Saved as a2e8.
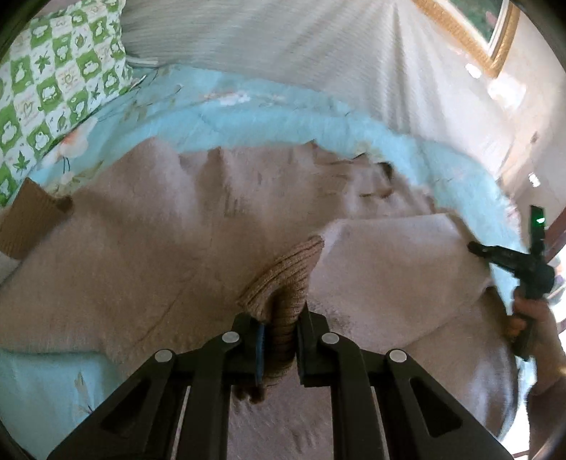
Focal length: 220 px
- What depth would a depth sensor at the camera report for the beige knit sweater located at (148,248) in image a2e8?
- 12.7 cm
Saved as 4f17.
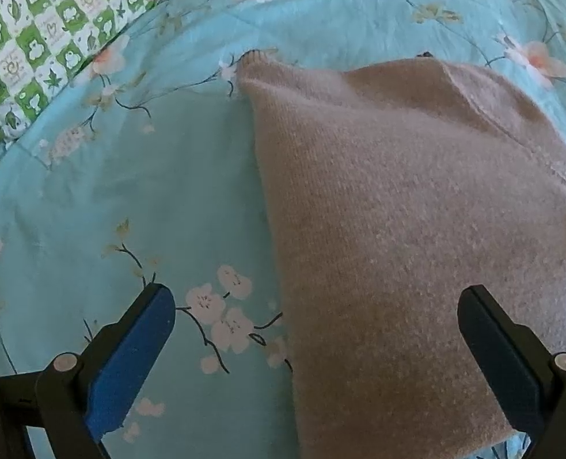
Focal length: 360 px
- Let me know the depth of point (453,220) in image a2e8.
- 32.4 cm
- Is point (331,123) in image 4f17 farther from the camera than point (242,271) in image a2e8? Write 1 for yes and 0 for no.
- 1
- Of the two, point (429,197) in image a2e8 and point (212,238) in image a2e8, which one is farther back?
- point (429,197) in image a2e8
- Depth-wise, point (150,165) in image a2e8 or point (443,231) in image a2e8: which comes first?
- point (150,165) in image a2e8
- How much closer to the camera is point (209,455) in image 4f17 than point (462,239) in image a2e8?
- 13.1 cm
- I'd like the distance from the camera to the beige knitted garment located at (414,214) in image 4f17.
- 15.8 cm
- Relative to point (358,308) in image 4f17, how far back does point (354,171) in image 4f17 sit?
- 2.9 cm
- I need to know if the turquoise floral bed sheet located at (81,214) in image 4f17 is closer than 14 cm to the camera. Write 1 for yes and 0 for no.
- 0
